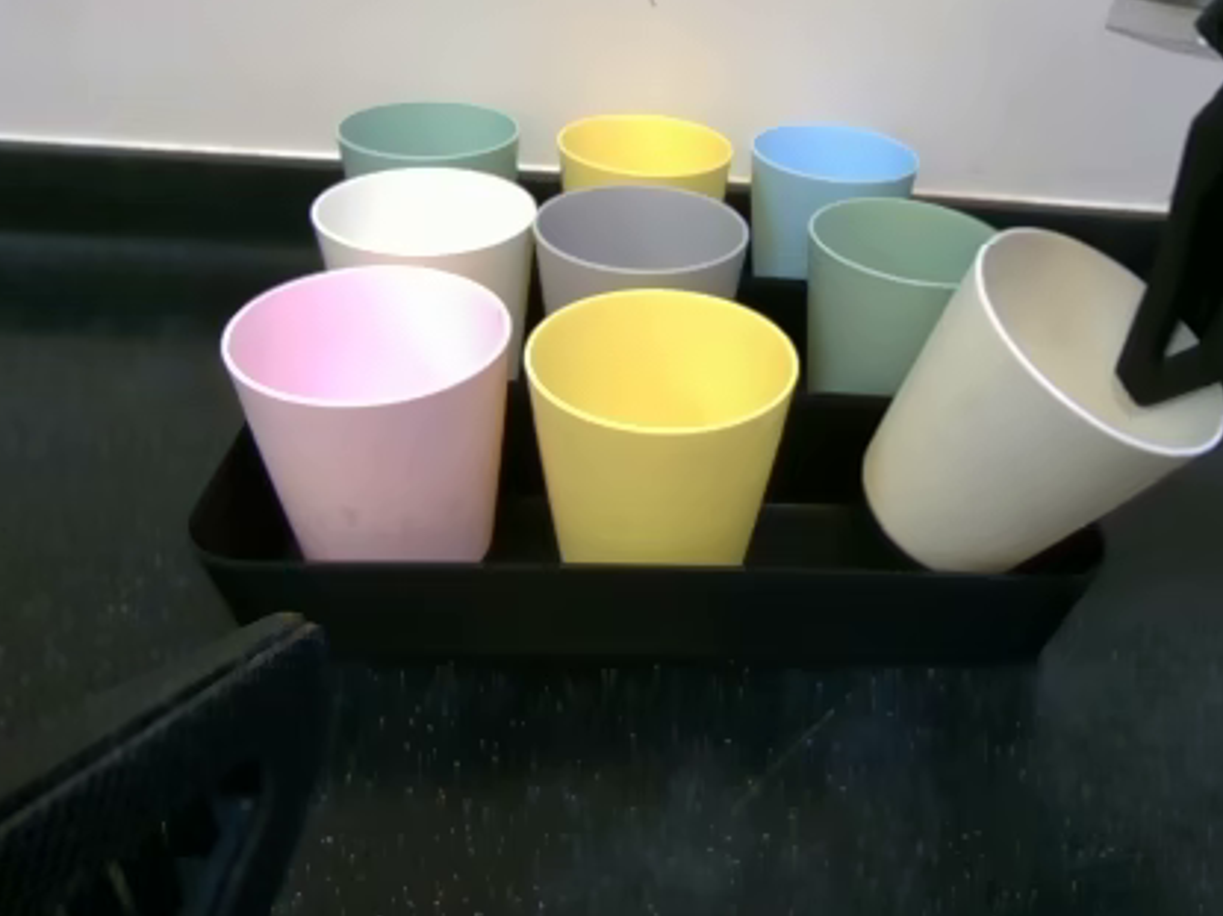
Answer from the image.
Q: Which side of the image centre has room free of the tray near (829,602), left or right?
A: Left.
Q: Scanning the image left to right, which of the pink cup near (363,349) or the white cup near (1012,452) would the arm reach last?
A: The white cup.
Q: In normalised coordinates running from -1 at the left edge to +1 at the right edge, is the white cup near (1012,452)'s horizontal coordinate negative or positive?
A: Positive.
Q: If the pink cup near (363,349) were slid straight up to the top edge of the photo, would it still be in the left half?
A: Yes.
